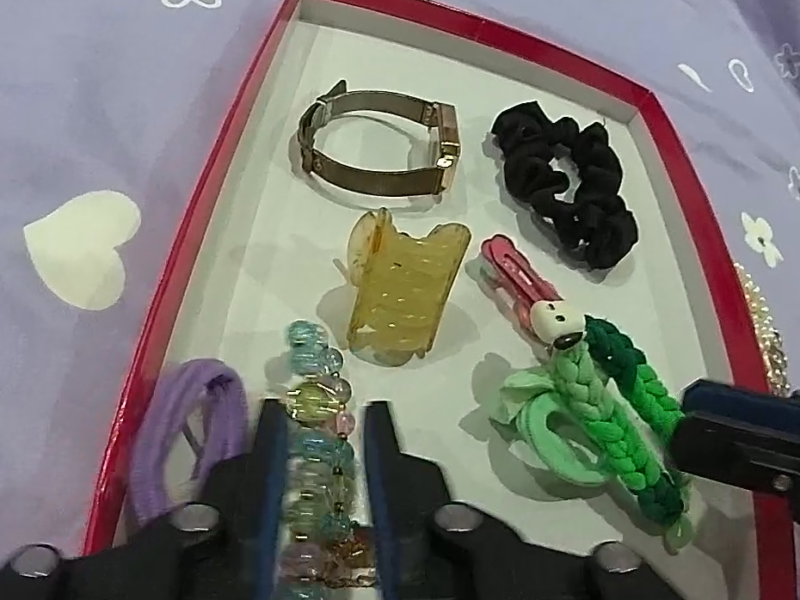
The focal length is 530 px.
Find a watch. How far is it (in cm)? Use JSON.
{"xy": [435, 114], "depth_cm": 19.6}
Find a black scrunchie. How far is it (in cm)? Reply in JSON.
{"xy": [593, 227], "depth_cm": 18.6}
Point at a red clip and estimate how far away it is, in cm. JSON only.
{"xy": [507, 266], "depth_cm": 17.3}
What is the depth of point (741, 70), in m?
0.375
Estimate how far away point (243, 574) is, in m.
0.070
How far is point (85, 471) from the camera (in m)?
0.114
